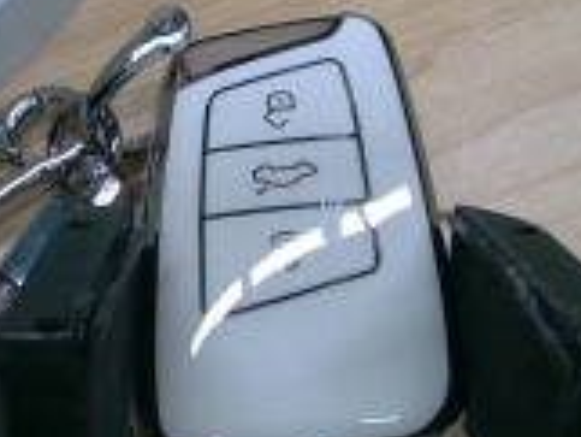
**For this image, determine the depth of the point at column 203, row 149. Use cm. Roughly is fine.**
approx. 10 cm

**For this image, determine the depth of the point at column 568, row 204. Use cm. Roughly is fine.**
approx. 13 cm

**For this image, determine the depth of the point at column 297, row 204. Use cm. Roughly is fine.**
approx. 9 cm

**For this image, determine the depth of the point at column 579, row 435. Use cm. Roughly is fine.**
approx. 7 cm

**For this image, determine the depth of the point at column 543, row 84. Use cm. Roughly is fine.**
approx. 14 cm

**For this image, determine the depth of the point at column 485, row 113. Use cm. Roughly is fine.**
approx. 14 cm

